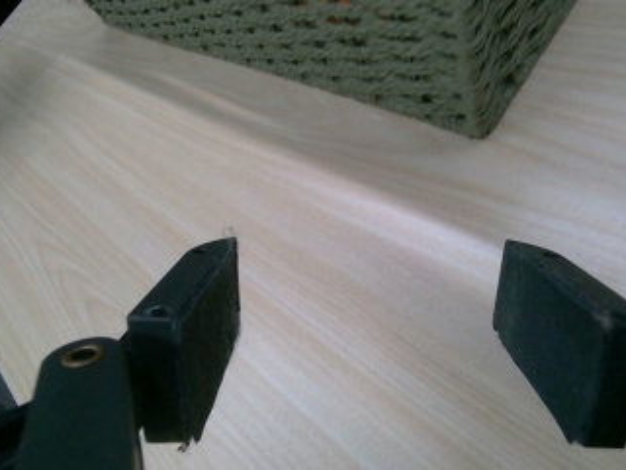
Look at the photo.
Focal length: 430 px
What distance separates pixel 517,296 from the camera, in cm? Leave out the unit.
9.1
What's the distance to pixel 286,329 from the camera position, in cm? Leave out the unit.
19.5
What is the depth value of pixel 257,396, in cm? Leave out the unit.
18.8
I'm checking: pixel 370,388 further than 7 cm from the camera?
yes
